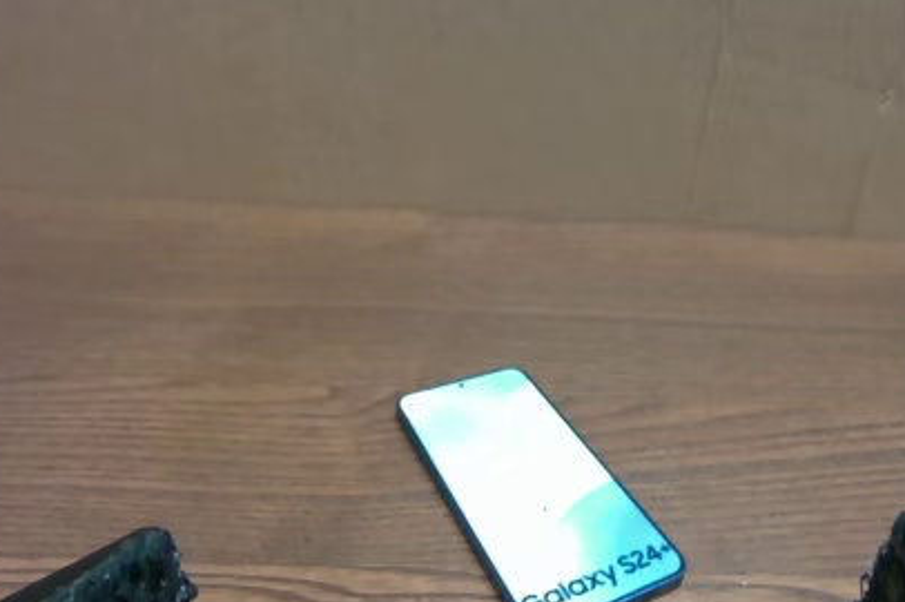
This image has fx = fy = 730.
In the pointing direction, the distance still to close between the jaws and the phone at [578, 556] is 15.1 centimeters.
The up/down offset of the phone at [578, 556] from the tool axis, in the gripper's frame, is 14.7 centimeters down.
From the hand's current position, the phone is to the right.
